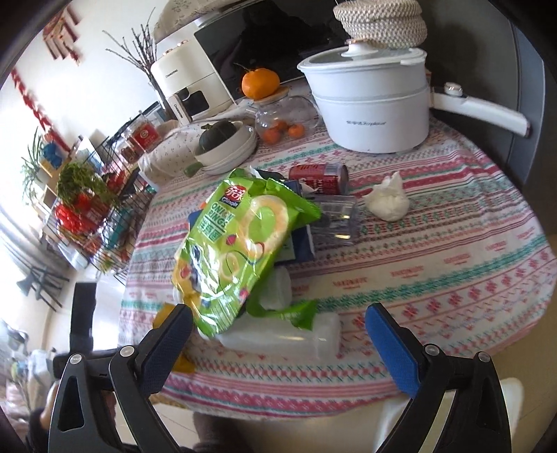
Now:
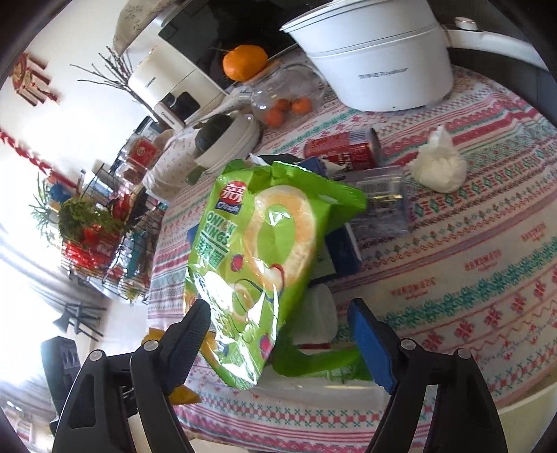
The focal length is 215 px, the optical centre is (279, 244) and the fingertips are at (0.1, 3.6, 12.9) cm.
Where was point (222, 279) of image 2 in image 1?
[218, 249]
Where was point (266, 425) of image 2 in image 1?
[225, 379]
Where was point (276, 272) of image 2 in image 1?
[259, 246]
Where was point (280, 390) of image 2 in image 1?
[242, 341]
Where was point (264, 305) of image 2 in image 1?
[247, 267]
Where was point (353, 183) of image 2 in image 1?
[318, 203]
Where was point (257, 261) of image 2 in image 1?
[246, 239]
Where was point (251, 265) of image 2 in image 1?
[241, 241]
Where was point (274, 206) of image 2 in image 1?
[264, 207]
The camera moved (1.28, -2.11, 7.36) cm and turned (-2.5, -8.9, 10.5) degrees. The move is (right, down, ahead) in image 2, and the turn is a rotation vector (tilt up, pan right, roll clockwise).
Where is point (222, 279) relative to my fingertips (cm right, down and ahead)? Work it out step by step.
Same point in image 1: (218, 249)
Lens distortion: small
With the camera's turn undone = (218, 249) rotated by (2.5, 8.9, -10.5) degrees = (254, 247)
Disparity in x = 254 − 222 = 32 px
Pixels from centre = 254 − 279 = -25 px
Depth = (focal length × move right − pixels from centre × move ahead) ÷ disparity = (215 × 1.28 − (-25) × 7.36) ÷ 32 = (275.2 − (-184)) ÷ 32 = 459.2 ÷ 32 = 14.3 cm
Right of the camera = (x − centre x) × depth ÷ focal length = (222 − 279) × 14.3 ÷ 215 = -3.8 cm
Down from the camera = (y − centre y) × depth ÷ focal length = (279 − 244) × 14.3 ÷ 215 = 2.3 cm
From the fingertips = (right, down, depth) − fingertips = (-3.8, 2.3, 14.3) − (0.1, 3.6, 12.9) = (-3.9, -1.3, 1.4) cm
Would closing now pinch that exact spot? no
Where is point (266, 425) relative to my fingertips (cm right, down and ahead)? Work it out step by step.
Same point in image 1: (225, 379)
Lens distortion: too large to triangulate
Depth ≈ 16.0 cm
Right of the camera ≈ -1.4 cm
Down from the camera ≈ 18.4 cm
From the fingertips = (right, down, depth) − fingertips = (-1.4, 18.4, 16.0) − (0.1, 3.6, 12.9) = (-1.5, 14.8, 3.1) cm
Would closing now pinch that exact spot? no
